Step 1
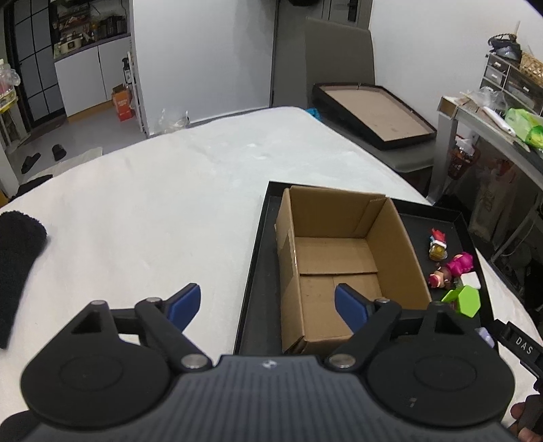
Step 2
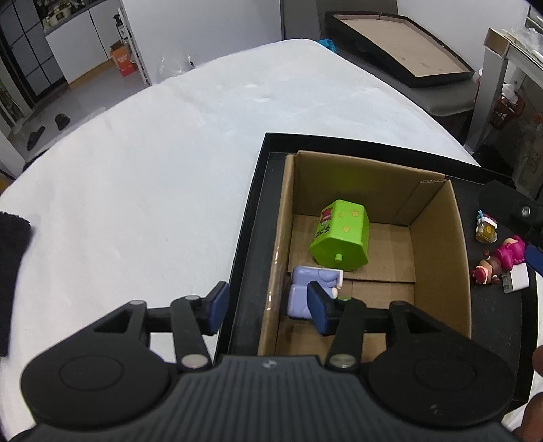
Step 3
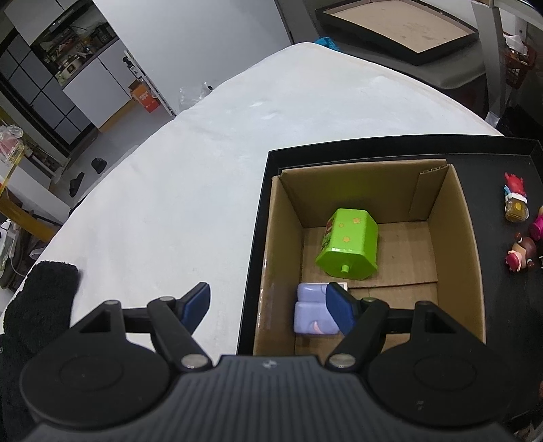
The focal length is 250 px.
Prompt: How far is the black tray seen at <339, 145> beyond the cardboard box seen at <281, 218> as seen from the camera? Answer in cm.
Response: 8.8

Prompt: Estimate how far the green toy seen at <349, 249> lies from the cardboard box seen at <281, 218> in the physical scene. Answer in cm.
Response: 6.2

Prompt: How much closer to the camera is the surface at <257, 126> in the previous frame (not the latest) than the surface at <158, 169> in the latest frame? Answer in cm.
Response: 9.8

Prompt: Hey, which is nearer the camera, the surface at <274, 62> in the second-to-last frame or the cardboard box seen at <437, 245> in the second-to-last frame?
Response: cardboard box seen at <437, 245> in the second-to-last frame

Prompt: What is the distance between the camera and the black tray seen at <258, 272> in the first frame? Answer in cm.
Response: 35.5

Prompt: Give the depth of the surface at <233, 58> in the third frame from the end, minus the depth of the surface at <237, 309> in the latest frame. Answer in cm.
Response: 107.6

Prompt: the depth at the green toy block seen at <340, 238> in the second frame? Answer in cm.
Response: 20.9

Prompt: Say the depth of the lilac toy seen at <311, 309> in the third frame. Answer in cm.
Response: 19.6

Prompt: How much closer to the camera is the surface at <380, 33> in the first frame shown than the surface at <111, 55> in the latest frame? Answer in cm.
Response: 85.0

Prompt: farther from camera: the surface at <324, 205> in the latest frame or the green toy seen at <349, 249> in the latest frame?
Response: surface at <324, 205> in the latest frame

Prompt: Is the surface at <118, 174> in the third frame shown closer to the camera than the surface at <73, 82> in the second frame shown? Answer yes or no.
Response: Yes

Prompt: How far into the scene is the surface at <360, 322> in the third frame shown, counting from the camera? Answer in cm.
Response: 8.0

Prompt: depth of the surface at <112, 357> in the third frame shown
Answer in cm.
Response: 5.3

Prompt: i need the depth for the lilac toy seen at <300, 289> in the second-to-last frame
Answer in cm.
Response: 20.0

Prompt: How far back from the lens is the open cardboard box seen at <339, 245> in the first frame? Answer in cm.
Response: 37.9

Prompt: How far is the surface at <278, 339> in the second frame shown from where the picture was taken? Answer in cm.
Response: 21.8

